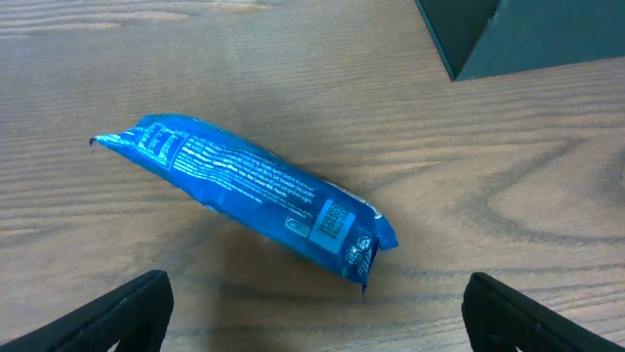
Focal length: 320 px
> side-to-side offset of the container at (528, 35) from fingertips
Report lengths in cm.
14.1 centimeters to the right.
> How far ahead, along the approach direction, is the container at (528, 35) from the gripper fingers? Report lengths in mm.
About 156 millimeters.
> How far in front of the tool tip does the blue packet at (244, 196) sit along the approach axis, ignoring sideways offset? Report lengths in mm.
About 82 millimeters.
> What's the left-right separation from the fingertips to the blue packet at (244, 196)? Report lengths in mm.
38 millimeters to the left.
